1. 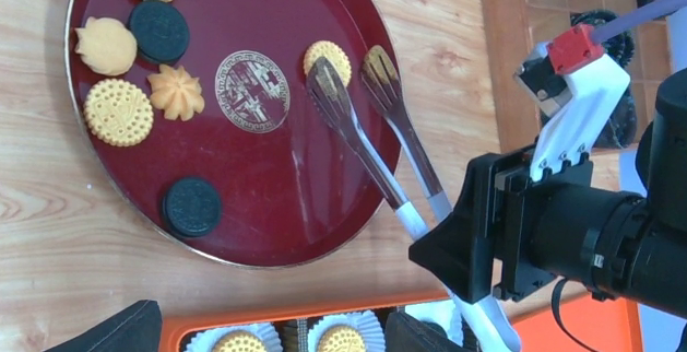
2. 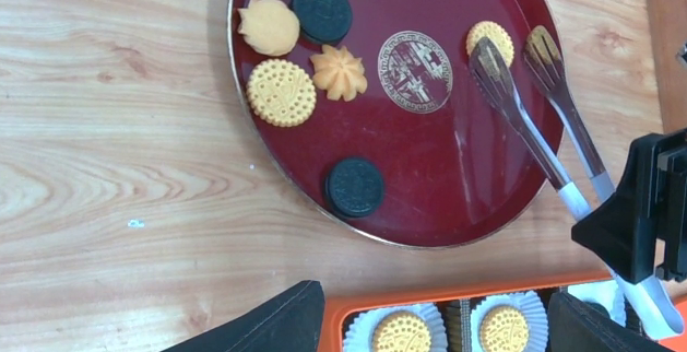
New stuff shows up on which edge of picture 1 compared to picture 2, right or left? Right.
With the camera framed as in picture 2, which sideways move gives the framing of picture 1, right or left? Right.
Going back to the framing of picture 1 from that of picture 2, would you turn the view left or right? Right.
